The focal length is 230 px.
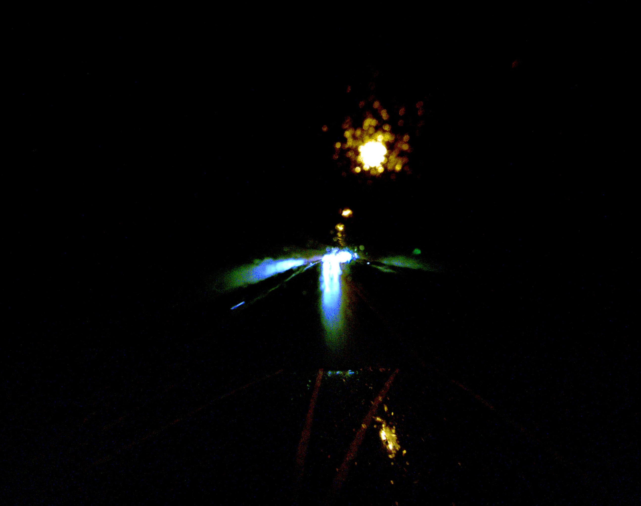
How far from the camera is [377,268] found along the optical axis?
2249 cm

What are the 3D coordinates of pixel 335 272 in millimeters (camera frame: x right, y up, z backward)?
(1186, -1436, -19029)

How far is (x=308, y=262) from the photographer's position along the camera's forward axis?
36.6 meters

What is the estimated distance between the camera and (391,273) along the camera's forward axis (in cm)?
1731

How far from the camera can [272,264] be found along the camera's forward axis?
15.4 meters

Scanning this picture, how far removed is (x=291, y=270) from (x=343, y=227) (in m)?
12.3

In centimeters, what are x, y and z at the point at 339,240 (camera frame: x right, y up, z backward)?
(464, 400, -5930)

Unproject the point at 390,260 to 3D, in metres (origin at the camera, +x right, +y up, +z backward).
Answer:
(7.22, -0.55, -23.77)

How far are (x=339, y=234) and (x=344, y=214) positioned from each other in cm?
2283

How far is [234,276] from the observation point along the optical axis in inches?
356

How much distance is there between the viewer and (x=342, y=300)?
7.97 m

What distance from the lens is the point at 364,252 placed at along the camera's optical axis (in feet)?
151

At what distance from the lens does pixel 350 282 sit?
40.8ft

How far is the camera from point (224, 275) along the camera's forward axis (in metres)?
8.38
